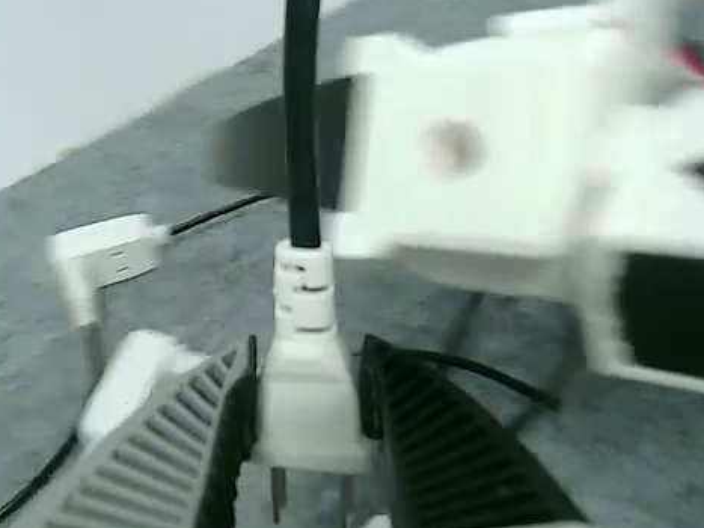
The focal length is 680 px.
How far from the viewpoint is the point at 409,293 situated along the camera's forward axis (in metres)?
0.327

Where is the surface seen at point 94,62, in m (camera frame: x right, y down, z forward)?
(-0.176, -0.137, 0.459)

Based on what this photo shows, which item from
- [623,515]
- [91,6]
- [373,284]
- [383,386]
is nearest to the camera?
[383,386]

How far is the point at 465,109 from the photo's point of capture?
0.108 meters

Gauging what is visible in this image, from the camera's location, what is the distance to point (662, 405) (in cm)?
26.6

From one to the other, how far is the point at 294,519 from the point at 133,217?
184mm

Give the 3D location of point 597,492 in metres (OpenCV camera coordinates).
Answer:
(0.087, 0.080, 0.246)

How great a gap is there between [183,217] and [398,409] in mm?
317

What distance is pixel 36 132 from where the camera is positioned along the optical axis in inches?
17.78

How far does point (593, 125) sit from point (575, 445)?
18.4 centimetres

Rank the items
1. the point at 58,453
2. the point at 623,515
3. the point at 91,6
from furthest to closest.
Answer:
the point at 91,6 > the point at 58,453 > the point at 623,515

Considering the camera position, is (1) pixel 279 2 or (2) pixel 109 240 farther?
(1) pixel 279 2

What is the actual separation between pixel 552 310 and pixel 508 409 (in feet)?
0.188

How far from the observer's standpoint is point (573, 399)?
0.897 feet

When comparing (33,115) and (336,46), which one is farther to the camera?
(336,46)

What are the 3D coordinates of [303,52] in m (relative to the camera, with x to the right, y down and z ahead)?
(-0.008, -0.033, 0.105)

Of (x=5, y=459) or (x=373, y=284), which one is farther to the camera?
(x=373, y=284)

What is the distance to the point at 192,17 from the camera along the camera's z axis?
496 millimetres

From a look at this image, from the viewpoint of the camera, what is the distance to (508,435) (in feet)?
0.319

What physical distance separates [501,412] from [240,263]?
0.159m

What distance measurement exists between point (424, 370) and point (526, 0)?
50.2 centimetres

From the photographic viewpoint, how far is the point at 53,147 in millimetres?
464

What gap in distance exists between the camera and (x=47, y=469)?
28.0cm
